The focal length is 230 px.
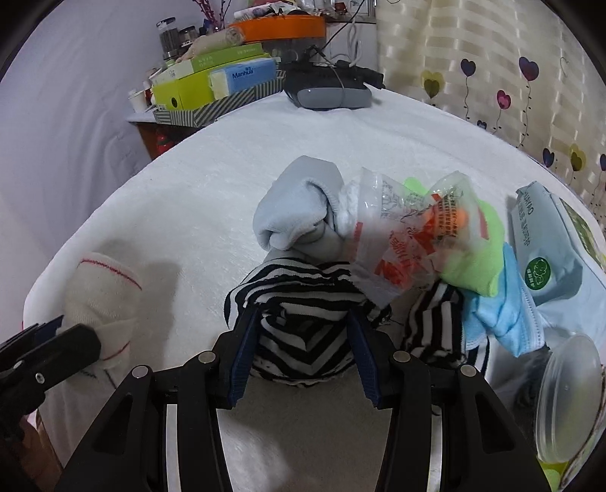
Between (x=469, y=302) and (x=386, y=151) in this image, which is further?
(x=386, y=151)

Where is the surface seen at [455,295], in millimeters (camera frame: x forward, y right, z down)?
(96, 77, 21)

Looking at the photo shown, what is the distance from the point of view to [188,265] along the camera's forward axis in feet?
0.512

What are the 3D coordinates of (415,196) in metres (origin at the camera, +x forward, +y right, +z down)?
(0.106, 0.058, -0.029)

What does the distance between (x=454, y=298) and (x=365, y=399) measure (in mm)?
67

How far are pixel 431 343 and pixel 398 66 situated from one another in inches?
22.39

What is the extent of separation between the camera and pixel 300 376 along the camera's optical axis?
95 mm

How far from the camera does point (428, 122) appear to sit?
0.288 meters

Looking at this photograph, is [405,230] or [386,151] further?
[386,151]

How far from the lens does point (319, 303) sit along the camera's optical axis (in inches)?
4.06

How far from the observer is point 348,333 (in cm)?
10.4

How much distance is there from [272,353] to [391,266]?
68 millimetres

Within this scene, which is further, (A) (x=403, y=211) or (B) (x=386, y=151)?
(B) (x=386, y=151)

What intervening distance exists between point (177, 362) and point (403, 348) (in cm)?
12.9

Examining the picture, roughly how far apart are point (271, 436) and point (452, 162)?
0.305 m

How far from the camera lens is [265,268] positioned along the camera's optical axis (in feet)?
0.396

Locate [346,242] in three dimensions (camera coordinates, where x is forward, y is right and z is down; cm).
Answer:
(12.1, 2.4, -0.6)

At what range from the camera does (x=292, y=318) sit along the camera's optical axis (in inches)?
3.94

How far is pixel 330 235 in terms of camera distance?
0.123 m

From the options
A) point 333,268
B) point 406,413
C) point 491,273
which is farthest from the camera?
point 333,268

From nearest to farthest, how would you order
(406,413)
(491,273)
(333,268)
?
(406,413) < (491,273) < (333,268)

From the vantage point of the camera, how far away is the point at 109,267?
0.297ft
